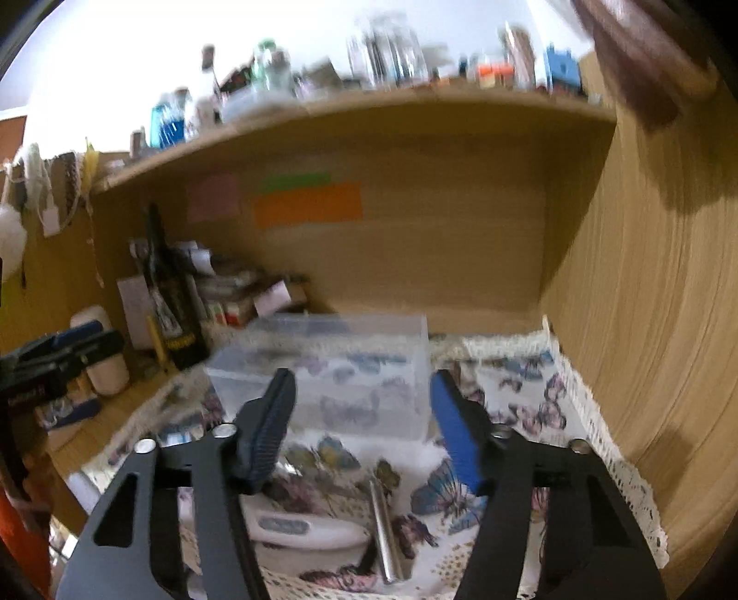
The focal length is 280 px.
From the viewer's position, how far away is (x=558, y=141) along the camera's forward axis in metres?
0.28

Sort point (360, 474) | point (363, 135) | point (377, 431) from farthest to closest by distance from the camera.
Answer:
point (363, 135), point (377, 431), point (360, 474)

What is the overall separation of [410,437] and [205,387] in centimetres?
30.4

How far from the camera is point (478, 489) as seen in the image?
58mm

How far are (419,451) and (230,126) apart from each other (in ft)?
1.29

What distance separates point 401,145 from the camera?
398mm

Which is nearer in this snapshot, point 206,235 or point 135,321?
point 135,321

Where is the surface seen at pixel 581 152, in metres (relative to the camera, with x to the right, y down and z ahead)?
(0.274, -0.191, 0.235)

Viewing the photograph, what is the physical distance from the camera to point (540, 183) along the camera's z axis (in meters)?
0.37

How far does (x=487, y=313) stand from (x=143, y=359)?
689 millimetres

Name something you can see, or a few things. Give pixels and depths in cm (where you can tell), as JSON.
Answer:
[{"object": "metal rod", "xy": [385, 530], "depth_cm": 17.2}, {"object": "wooden side wall", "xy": [646, 323]}, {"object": "butterfly cloth", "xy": [521, 406], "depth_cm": 29.5}, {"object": "clear plastic box", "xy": [337, 369]}]

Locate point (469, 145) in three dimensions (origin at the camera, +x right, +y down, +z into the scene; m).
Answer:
(0.169, -0.253, 0.375)

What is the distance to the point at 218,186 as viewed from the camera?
482 millimetres

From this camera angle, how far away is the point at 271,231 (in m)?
0.50

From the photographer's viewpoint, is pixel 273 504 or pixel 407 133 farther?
pixel 407 133

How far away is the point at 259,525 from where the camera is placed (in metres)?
0.17

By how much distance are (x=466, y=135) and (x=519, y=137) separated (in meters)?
0.08

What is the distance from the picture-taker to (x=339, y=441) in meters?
0.28
